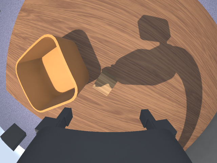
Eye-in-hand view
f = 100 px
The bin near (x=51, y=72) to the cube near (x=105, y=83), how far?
0.127 m
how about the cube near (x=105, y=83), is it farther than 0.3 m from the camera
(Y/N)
N
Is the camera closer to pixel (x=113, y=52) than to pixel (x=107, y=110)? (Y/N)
Y
